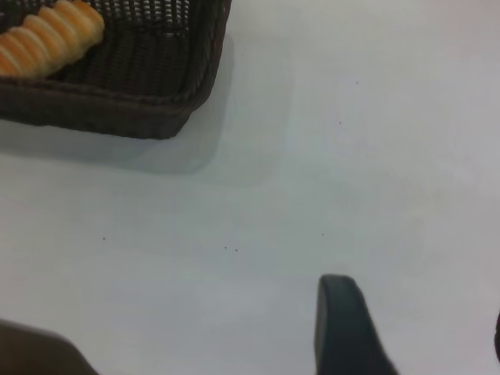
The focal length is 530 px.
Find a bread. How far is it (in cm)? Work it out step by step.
Pixel: (34, 37)
Edges: (21, 25), (48, 75)
Size in the image = sqrt((48 - 21)^2 + (75 - 25)^2) = 57 px
Physical size: about 5.4 cm
Depth = focal length * physical size / size in the image = 530 * 5.4 / 57 = 50.2 cm
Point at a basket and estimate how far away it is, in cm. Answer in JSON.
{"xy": [160, 99], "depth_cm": 42.7}
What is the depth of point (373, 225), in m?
0.473
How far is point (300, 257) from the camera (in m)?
0.457
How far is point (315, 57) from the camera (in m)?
0.574
